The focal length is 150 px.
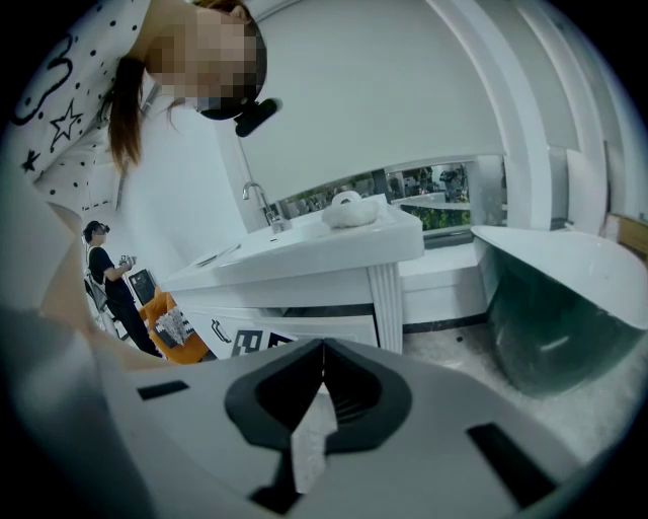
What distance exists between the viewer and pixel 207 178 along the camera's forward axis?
0.768m

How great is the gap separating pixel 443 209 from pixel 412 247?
143.3 cm

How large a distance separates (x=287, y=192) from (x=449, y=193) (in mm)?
1312

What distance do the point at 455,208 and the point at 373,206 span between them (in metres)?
1.297

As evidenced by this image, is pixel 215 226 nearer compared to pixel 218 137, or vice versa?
pixel 218 137

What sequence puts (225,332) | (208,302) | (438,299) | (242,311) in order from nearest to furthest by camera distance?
(242,311) < (208,302) < (225,332) < (438,299)

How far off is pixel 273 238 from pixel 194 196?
2.627ft

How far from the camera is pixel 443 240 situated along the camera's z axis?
84.6 centimetres

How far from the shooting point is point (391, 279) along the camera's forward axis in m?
0.236

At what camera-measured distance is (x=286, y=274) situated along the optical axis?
246mm

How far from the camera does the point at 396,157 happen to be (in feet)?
2.098

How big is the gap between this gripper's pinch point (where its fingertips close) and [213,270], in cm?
32.1

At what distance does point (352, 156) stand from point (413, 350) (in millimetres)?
1112

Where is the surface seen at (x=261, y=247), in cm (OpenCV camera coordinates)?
(-29.6, -6.1, 67.2)

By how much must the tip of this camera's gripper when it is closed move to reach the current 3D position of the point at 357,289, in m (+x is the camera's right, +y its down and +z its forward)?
(0.064, -0.003, 0.157)

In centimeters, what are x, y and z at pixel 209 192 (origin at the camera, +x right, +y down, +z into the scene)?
(-76.2, -45.0, 80.4)

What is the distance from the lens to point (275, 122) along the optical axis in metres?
0.688

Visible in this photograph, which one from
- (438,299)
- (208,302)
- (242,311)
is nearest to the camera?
(242,311)

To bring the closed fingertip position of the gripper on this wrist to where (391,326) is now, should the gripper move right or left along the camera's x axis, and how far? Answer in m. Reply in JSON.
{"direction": "right", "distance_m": 0.138}

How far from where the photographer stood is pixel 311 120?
2.130 ft

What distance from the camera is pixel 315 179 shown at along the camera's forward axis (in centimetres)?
79.4

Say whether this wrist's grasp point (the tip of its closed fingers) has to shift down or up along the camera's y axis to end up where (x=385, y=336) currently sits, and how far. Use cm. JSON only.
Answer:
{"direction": "down", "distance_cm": 10.7}

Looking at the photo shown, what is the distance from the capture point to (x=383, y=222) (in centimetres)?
30.8

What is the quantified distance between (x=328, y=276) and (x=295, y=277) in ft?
0.217

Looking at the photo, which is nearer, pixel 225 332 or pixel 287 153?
pixel 225 332

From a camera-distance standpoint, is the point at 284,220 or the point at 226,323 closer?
the point at 226,323

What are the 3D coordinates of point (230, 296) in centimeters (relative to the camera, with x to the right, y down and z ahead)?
(-26.9, 10.0, 38.4)
